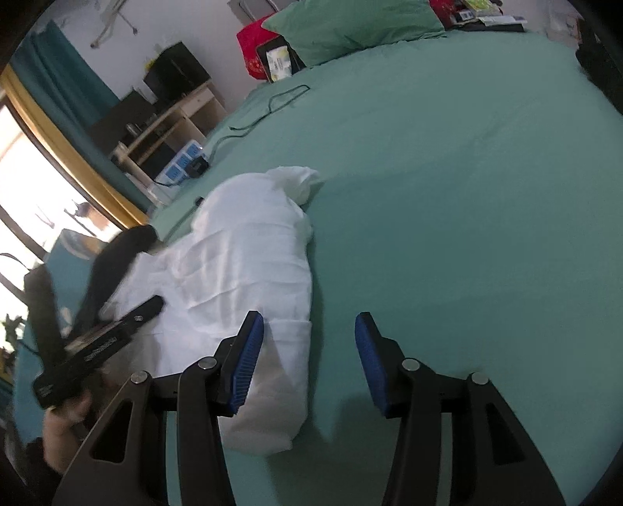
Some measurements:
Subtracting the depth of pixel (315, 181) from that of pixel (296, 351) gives -0.123 metres.
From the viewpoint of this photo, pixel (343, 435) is 0.107 metres away.
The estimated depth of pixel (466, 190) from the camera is 0.152 metres.
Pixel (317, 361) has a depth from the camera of 0.142 metres.
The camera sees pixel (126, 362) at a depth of 0.177 metres.
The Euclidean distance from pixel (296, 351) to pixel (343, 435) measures 0.058 metres.
